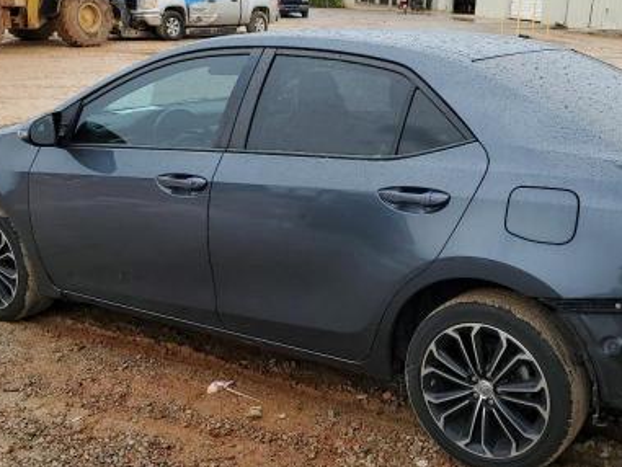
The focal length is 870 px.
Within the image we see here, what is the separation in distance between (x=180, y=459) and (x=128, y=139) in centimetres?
151

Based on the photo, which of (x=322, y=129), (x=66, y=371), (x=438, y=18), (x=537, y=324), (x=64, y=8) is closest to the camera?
(x=537, y=324)

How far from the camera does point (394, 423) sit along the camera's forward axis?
3.63 metres

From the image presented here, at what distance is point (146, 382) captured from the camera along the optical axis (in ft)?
13.4

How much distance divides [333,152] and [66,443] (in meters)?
1.58

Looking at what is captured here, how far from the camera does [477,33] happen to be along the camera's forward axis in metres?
4.14

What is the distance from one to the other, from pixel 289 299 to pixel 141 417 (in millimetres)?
839

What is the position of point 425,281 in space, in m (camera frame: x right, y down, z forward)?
(0.42, 0.18, 3.13)

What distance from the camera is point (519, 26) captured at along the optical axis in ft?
120

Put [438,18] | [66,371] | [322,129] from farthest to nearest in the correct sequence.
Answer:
[438,18], [66,371], [322,129]

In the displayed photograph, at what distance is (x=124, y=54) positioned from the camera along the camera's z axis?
2021cm

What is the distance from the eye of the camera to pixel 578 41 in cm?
3181

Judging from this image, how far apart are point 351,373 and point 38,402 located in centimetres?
138

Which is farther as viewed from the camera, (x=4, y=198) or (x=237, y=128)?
(x=4, y=198)

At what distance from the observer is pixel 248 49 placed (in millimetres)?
3780

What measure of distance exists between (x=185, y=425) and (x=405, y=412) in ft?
3.06

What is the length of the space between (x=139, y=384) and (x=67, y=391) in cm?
31

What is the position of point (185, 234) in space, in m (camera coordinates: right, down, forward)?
(-0.53, 0.00, 3.78)

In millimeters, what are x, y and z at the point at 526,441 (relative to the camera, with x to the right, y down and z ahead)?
(779, 755, 3078)

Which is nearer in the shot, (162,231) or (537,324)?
(537,324)

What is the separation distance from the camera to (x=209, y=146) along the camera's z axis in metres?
3.78

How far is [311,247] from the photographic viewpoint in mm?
3411

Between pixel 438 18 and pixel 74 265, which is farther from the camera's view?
pixel 438 18
